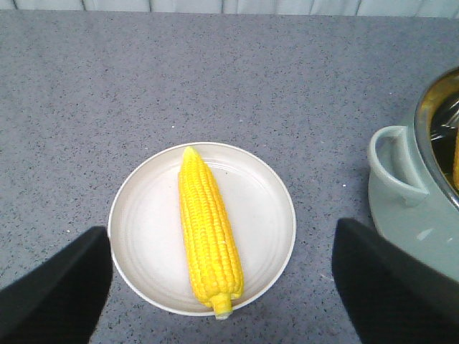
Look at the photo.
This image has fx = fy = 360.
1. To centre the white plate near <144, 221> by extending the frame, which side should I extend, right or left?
left
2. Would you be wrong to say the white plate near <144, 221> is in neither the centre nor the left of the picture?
yes
